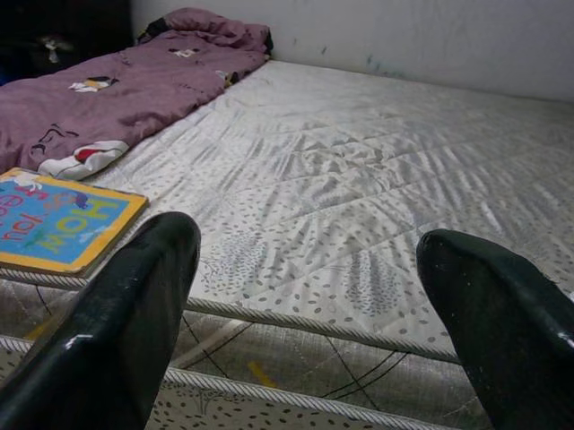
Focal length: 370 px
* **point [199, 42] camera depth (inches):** 54.8
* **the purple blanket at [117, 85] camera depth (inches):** 33.8
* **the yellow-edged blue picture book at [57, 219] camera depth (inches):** 17.3
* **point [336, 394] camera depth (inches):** 13.7
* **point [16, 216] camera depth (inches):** 16.9
